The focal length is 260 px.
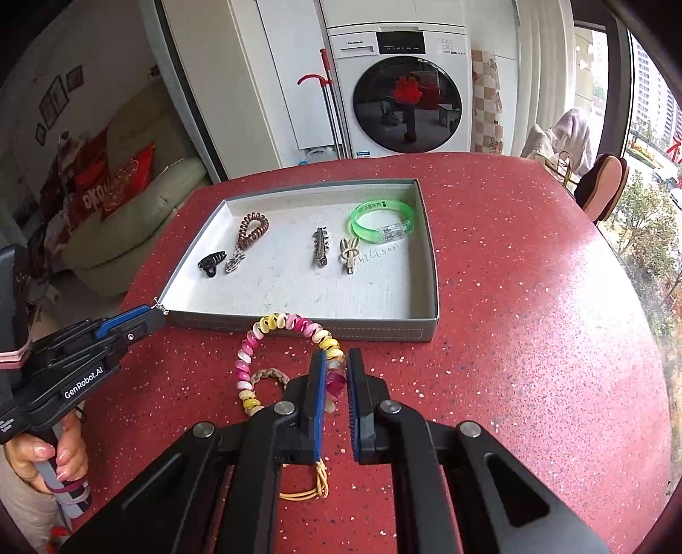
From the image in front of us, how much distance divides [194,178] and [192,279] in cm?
86.3

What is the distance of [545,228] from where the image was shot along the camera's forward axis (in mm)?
260

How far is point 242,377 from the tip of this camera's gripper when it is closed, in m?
0.06

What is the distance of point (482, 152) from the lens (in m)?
1.05

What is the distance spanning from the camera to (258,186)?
1.482 ft

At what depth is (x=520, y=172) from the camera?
0.34 metres

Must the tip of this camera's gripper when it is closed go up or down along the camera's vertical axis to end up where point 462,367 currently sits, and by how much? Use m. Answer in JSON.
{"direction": "down", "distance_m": 0.026}

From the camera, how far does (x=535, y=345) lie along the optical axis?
18.1 cm

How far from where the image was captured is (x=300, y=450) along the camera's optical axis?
6.1 centimetres

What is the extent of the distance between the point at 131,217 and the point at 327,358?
1093mm

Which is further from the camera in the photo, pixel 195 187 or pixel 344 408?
pixel 195 187

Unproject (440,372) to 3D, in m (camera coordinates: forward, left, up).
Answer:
(0.192, -0.086, -0.065)

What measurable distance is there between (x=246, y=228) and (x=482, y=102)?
49.42 inches

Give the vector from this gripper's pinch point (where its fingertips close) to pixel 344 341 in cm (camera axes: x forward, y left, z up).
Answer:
(9.7, -0.8, -0.7)

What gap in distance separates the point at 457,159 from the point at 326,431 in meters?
0.47

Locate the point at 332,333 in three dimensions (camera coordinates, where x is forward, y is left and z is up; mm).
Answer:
(218, 1, -35)

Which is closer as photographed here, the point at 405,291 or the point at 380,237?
the point at 405,291

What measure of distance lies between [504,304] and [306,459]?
0.760 feet

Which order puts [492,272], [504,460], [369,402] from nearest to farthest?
[504,460]
[369,402]
[492,272]

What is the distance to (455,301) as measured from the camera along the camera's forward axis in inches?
8.97

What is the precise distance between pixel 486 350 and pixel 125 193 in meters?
1.50

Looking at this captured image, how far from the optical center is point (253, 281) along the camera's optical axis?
0.943ft

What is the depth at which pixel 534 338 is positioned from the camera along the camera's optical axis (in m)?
0.18

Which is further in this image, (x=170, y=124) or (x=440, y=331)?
(x=170, y=124)

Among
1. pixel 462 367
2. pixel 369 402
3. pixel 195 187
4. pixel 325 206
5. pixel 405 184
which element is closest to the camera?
pixel 369 402

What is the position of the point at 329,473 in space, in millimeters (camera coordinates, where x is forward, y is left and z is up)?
(159, 3, -134)

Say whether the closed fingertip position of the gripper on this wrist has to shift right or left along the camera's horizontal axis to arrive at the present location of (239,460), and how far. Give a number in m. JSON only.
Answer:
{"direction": "left", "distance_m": 0.024}
